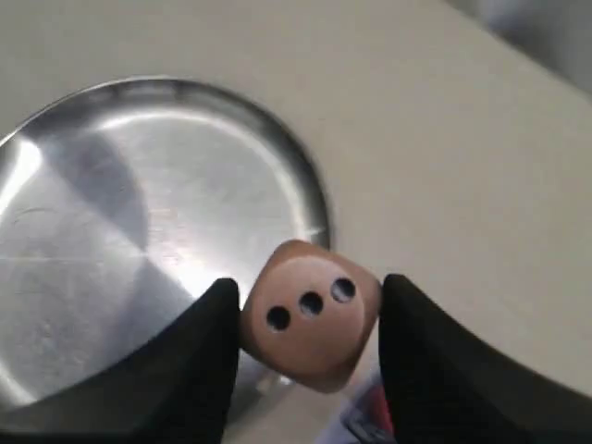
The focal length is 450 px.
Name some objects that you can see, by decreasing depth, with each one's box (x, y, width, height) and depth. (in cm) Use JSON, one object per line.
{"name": "round metal plate", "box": [0, 79, 329, 329], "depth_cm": 31.0}
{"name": "red and blue object", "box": [315, 374, 81, 70], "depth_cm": 28.1}

